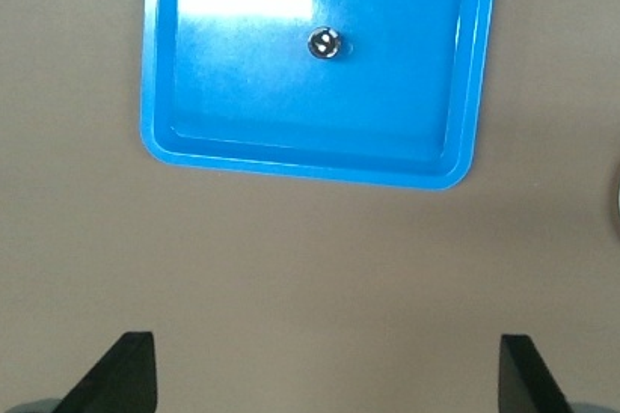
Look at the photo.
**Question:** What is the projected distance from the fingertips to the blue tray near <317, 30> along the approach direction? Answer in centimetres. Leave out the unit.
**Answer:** 39.7

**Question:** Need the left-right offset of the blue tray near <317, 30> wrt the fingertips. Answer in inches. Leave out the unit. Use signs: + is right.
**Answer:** -1.3

